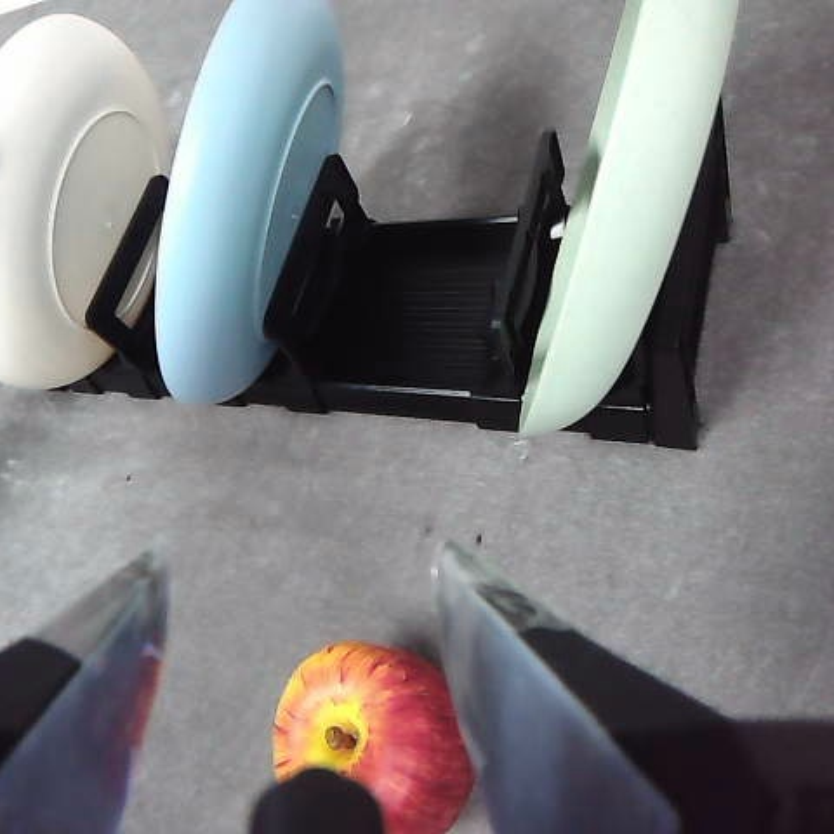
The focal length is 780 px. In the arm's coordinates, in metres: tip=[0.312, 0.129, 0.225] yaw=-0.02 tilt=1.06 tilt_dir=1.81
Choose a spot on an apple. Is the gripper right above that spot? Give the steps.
Apple: at (367, 711)
Going straight down, the gripper lands at: (539, 798)
Offset right in the picture ≈ -0.043 m
Offset up in the picture ≈ 0.019 m
Picture right, in the arm's axes = (cos(yaw), sin(yaw)) = (cos(-0.02), sin(-0.02)) = (1.000, -0.020)
Picture up, in the arm's axes = (-sin(yaw), cos(yaw)) = (0.020, 1.000)
Move = offset right * picture right + offset up * picture up = -0.043 * (1.000, -0.020) + 0.019 * (0.020, 1.000) = (-0.043, 0.020) m
New position = tip + move = (0.312, 0.129) + (-0.043, 0.020) = (0.269, 0.149) m
Length of the move = sqrt((-0.043)^2 + 0.020^2) = 0.047 m
Lined up (within 0.02 m)? 0.047 >= 0.02, so no
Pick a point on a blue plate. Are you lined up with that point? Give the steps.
Blue plate: at (263, 125)
Going straight down, the gripper lands at: (539, 798)
Offset right in the picture ≈ -0.035 m
Offset up in the picture ≈ 0.199 m
Picture right, in the arm's axes = (cos(yaw), sin(yaw)) = (cos(-0.02), sin(-0.02)) = (1.000, -0.020)
Picture up, in the arm's axes = (-sin(yaw), cos(yaw)) = (0.020, 1.000)
Move = offset right * picture right + offset up * picture up = -0.035 * (1.000, -0.020) + 0.199 * (0.020, 1.000) = (-0.031, 0.200) m
New position = tip + move = (0.312, 0.129) + (-0.031, 0.200) = (0.281, 0.329) m
Length of the move = sqrt((-0.031)^2 + 0.200^2) = 0.202 m
Lined up (within 0.02 m)? 0.202 >= 0.02, so no
